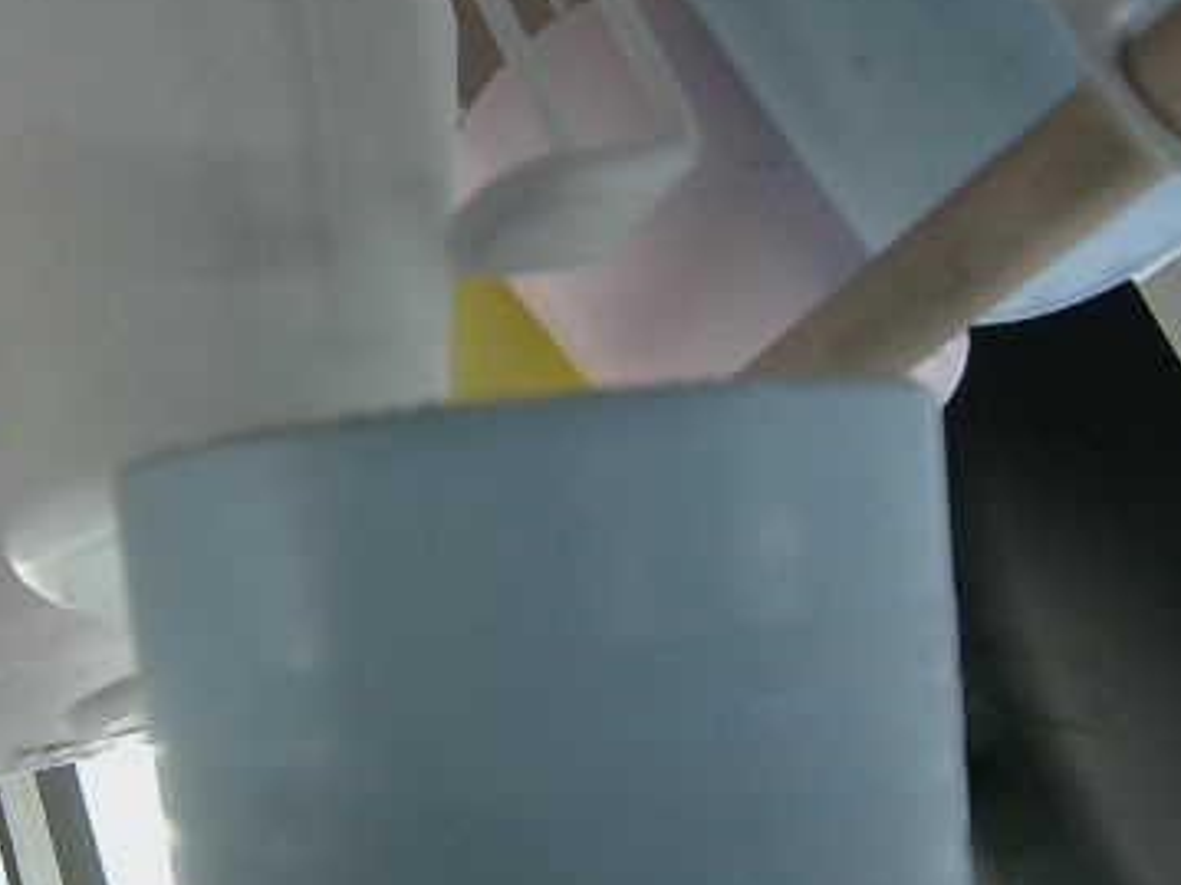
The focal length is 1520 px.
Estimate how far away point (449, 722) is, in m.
0.097
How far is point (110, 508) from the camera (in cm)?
17.8
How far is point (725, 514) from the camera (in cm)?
9.9
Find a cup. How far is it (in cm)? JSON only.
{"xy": [557, 705], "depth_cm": 9.6}
